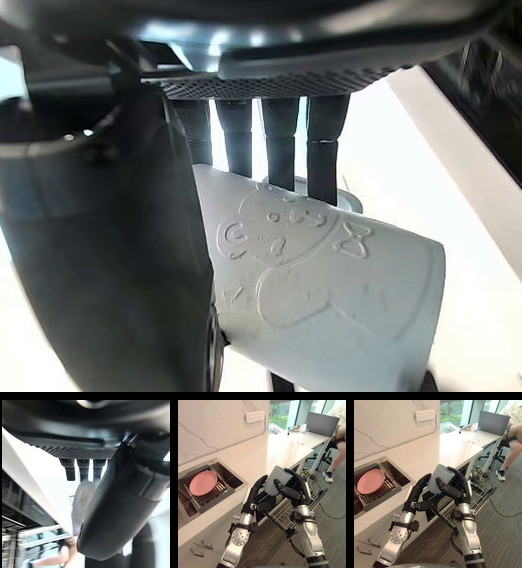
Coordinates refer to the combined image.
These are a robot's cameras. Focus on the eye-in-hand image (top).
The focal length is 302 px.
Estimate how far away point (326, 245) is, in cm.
9.4
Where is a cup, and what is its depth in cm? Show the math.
Pixel: (332, 300)
Opposite edges: (275, 373), (331, 206)
Apparent span = √((331 − 275)² + (373 − 206)²) = 176 px
Physical span ≈ 5.2 cm
Distance from the camera = focal length × physical span ÷ apparent span = 302 × 5.2 ÷ 176 = 8.9 cm
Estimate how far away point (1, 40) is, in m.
0.048
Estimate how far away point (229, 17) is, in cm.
4.4
